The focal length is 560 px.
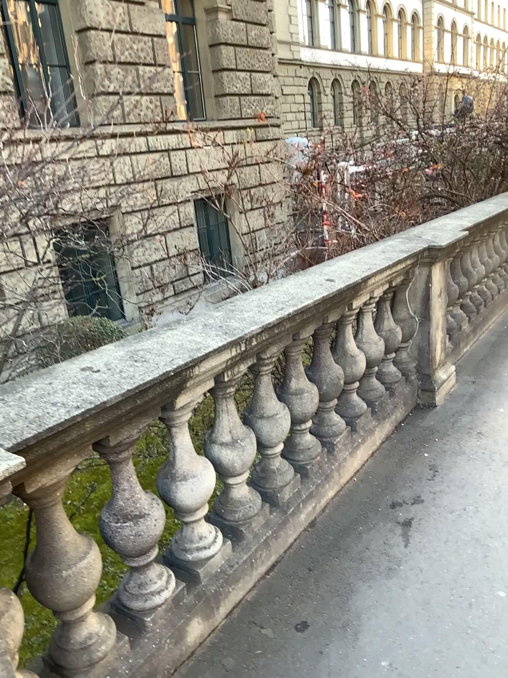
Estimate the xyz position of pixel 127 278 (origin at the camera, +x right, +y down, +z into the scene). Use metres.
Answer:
(-0.49, -0.21, 2.19)

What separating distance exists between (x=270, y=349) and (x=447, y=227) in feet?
6.41

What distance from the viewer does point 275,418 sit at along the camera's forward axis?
2381mm

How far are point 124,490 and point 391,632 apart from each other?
3.43 ft

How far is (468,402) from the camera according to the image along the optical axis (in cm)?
356

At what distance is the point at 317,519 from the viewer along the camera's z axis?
254 cm

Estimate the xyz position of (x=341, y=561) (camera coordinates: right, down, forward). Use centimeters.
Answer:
(36, 93, 226)

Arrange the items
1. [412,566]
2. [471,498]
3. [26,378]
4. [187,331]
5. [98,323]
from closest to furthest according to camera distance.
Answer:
[26,378] < [187,331] < [98,323] < [412,566] < [471,498]

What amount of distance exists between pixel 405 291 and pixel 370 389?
2.30 ft

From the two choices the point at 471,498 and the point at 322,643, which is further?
the point at 471,498

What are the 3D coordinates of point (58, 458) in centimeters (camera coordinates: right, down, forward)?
(-48, 31, 137)

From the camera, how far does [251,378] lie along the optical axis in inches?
85.8

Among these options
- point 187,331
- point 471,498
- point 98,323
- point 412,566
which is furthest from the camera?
point 471,498

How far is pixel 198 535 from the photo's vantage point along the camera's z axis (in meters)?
2.00

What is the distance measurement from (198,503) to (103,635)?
0.51 metres

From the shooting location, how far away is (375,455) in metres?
3.05

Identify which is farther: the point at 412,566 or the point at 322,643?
the point at 412,566

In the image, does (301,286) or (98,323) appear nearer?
(98,323)

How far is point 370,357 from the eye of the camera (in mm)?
3119

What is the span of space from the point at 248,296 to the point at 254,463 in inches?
27.9

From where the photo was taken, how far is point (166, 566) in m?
1.90

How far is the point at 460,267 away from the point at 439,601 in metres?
2.93

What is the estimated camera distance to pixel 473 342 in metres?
4.50
